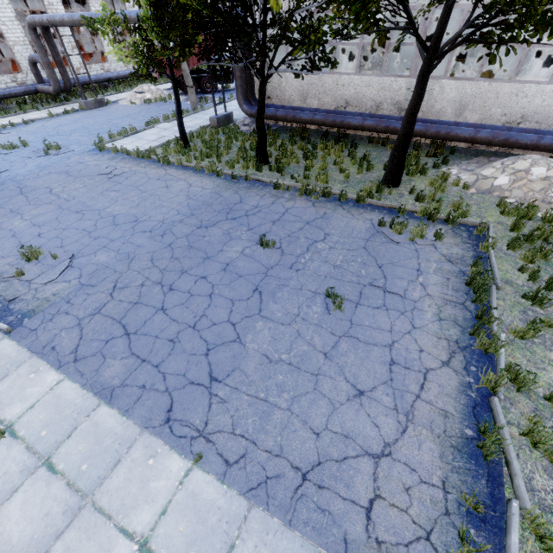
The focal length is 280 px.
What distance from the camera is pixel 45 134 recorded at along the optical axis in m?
16.7

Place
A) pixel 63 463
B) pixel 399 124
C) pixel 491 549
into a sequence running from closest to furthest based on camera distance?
pixel 491 549 → pixel 63 463 → pixel 399 124

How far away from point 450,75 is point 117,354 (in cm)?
1791

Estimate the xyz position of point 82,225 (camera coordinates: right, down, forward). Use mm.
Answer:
(-6276, -1635, 8945)

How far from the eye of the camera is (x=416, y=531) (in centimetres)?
348

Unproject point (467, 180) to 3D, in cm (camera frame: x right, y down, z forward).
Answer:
(752, -380, 1091)

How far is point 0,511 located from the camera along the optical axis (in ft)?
12.1

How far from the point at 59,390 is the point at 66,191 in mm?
9122

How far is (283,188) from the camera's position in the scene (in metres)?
10.5

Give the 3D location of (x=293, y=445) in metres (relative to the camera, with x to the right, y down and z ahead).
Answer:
(0.26, 2.57, 4.21)

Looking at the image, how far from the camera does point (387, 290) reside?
21.5 feet

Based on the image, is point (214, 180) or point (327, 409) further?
point (214, 180)

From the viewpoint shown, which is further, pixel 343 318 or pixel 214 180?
pixel 214 180

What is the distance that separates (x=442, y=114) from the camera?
13.5 m

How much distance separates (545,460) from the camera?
402 centimetres

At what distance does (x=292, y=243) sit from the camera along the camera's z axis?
8062mm

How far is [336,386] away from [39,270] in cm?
800

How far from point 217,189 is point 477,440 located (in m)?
10.3

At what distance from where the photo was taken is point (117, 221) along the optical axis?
9109 millimetres

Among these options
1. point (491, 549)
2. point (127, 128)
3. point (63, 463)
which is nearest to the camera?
point (491, 549)

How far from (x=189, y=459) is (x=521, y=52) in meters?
27.8

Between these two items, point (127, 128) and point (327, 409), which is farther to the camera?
point (127, 128)

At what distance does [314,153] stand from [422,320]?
9583mm
